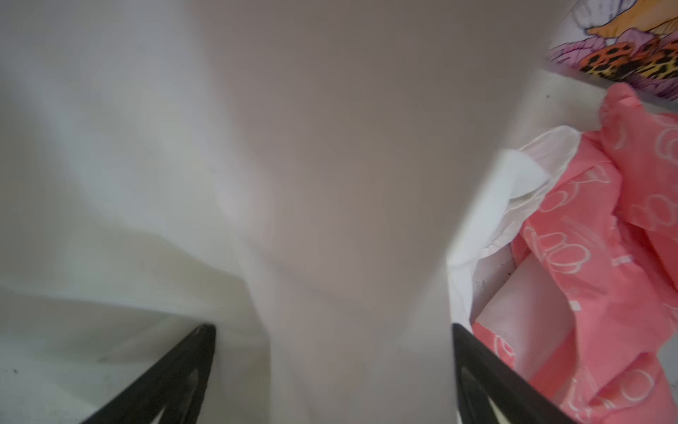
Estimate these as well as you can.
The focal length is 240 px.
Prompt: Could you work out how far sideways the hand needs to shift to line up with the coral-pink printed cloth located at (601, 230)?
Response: Approximately 22.0 centimetres to the right.

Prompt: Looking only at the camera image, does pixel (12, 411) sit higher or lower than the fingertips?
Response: Pixel (12, 411) is lower in the camera image.

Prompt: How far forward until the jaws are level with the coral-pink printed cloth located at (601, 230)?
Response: 9.9 centimetres.

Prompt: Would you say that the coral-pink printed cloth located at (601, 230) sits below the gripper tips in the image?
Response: No.

